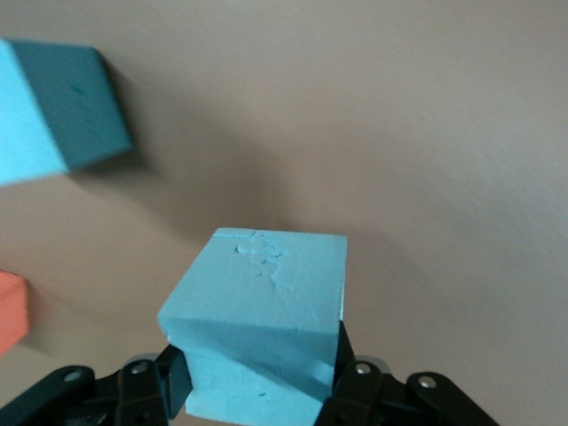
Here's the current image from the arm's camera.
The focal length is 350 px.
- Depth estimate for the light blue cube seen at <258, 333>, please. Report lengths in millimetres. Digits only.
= 111
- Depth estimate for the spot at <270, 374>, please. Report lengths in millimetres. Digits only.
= 119
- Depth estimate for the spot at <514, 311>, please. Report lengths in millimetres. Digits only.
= 232
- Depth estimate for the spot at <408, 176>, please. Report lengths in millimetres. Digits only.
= 203
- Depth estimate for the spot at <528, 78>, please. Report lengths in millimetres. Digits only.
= 175
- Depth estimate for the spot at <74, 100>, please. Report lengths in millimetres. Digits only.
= 177
